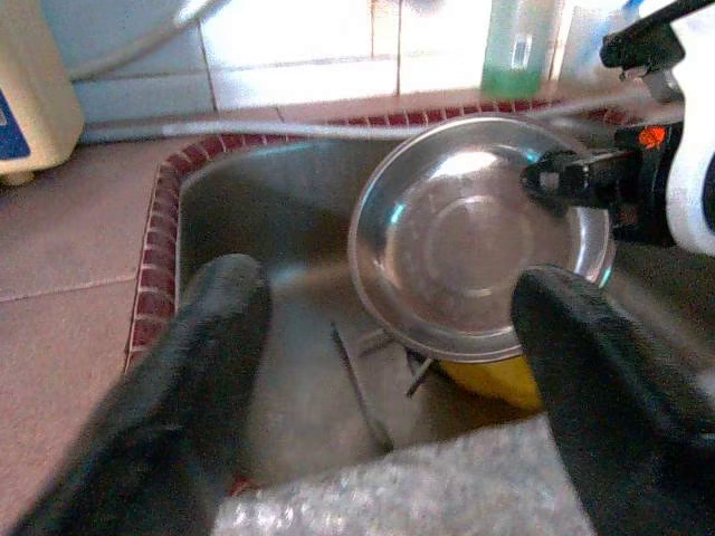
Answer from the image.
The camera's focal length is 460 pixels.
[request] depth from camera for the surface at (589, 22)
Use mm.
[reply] 462 mm
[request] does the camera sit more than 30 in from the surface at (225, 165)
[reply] No
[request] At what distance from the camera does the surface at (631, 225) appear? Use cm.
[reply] 21.9 cm
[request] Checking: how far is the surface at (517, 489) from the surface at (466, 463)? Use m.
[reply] 0.014 m
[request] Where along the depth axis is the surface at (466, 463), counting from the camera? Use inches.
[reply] 4.7 in
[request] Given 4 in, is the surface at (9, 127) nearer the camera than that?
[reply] No
